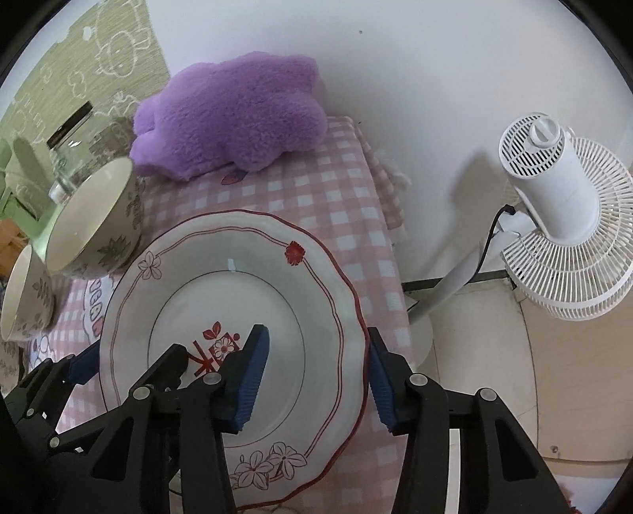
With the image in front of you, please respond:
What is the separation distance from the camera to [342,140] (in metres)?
0.230

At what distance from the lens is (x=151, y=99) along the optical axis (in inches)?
7.31

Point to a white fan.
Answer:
[562, 214]

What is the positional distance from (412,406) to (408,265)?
0.667m

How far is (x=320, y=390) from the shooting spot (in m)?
0.109

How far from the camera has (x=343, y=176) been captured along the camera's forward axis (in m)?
0.205

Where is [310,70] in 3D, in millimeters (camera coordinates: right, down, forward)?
(-4, -195, 178)

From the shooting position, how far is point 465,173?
1.185 feet

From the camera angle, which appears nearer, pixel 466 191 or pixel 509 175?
pixel 509 175

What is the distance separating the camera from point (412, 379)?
0.243 ft

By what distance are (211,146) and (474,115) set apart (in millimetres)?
364

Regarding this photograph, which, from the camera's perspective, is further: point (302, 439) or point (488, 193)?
point (488, 193)

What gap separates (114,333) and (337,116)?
32.9cm

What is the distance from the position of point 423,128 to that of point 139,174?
387mm

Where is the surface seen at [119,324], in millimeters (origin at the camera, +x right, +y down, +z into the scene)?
(-136, 38, 127)

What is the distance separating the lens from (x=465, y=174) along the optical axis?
36.4 centimetres

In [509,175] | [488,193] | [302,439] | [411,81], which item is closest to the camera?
[302,439]

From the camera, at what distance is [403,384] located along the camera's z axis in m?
0.075
